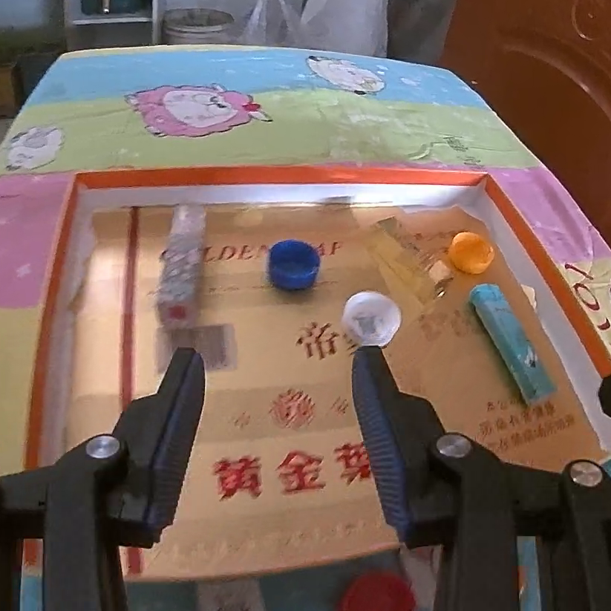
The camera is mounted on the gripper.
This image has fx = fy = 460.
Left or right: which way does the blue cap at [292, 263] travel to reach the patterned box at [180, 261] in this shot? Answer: left
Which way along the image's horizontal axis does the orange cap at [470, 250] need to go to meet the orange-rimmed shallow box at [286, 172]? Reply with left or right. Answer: left
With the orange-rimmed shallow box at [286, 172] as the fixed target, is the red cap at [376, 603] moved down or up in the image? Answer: up
